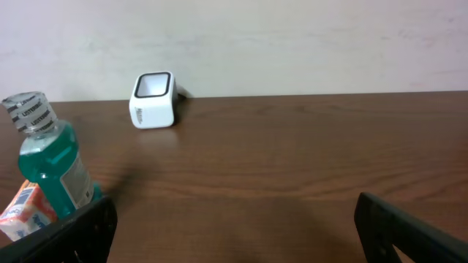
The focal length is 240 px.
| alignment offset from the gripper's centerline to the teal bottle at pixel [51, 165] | left by 7.6 in and down by 2.7 in |
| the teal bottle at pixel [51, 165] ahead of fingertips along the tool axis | 5.5 in |
